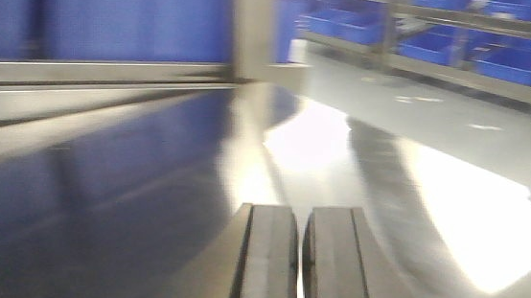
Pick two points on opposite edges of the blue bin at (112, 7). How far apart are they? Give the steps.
True size ≈ 27.0 cm
Opposite edges: (46, 6), (231, 9)
Apparent size = √((231 - 46)² + (9 - 6)²) = 185 px
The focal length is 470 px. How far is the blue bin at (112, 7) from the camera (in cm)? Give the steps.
Distance = focal length · true size / apparent size = 470 · 27.0 / 185 = 68.6 cm
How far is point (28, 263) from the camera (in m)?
0.324
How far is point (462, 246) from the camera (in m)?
0.383
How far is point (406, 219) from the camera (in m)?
0.390
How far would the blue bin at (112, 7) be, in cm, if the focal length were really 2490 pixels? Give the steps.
Distance = focal length · true size / apparent size = 2490 · 27.0 / 185 = 363.4 cm
